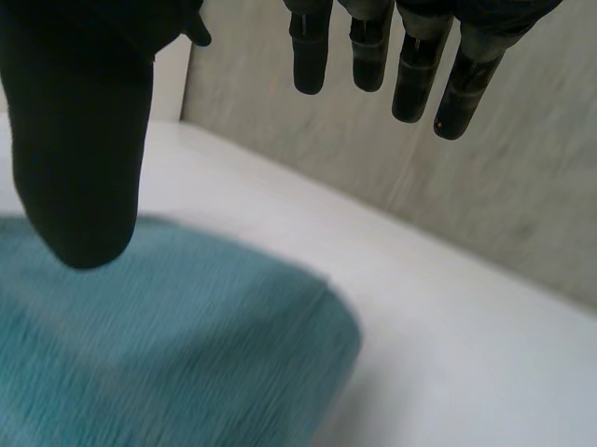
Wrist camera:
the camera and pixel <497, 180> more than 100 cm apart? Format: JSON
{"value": false}

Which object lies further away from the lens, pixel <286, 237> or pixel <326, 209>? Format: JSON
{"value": "pixel <326, 209>"}

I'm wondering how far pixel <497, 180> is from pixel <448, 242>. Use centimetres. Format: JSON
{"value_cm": 12.6}

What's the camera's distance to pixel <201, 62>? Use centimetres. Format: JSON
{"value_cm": 86.4}

